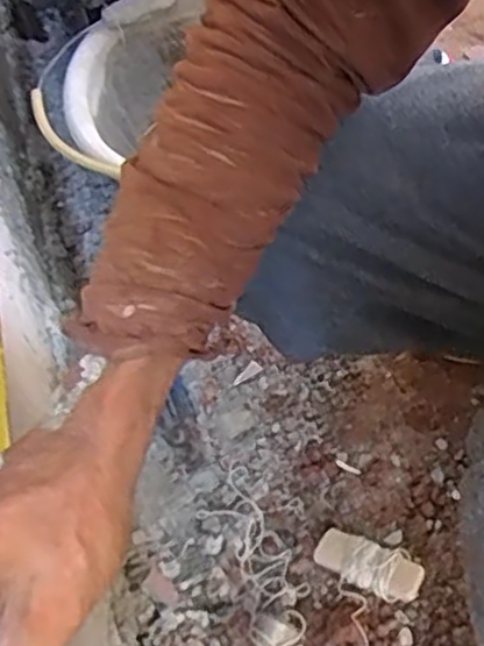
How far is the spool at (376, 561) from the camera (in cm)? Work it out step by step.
Endpoints: (318, 542), (422, 587)
Actual size ≈ 9.0 cm
Size in the image = √((422 - 318)² + (587 - 542)²) = 113 px
Focal length ≈ 760 px
Depth = focal length × actual size / size in the image = 760 × 9.0 / 113 = 60.5 cm
